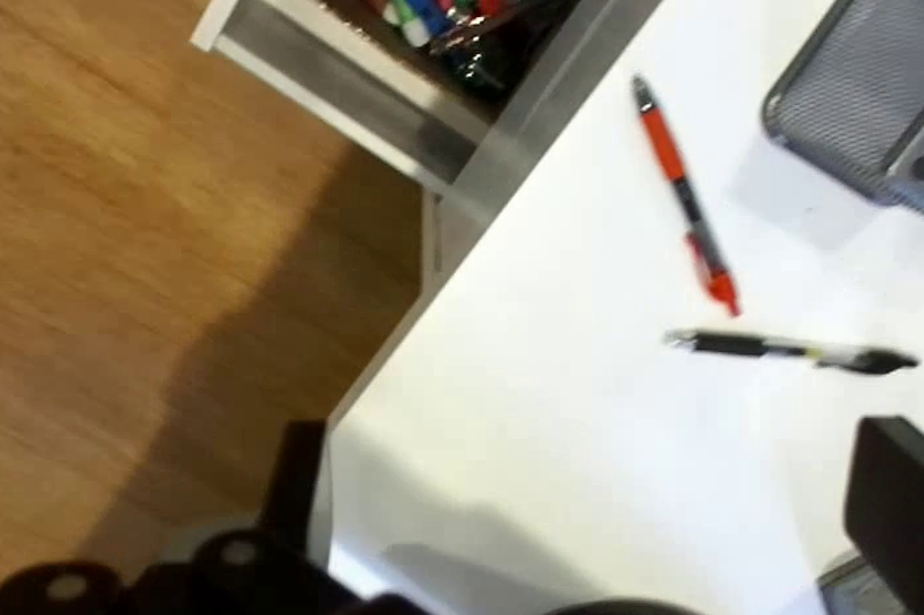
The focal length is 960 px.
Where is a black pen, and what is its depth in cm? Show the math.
Pixel: (854, 359)
Endpoints: (664, 340), (916, 365)
Size in pixels = √((916 − 664)² + (365 − 340)²) = 253 px
Actual size ≈ 14.0 cm
Depth = focal length × actual size ÷ size in pixels = 960 × 14.0 ÷ 253 = 53.1 cm
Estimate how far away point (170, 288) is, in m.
1.38
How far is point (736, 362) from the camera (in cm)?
54.4
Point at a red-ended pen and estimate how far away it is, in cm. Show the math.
Pixel: (709, 256)
Endpoints: (638, 76), (728, 311)
Size in pixels = √((728 − 638)² + (311 − 76)²) = 252 px
Actual size ≈ 13.8 cm
Depth = focal length × actual size ÷ size in pixels = 960 × 13.8 ÷ 252 = 52.6 cm
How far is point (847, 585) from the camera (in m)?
0.59
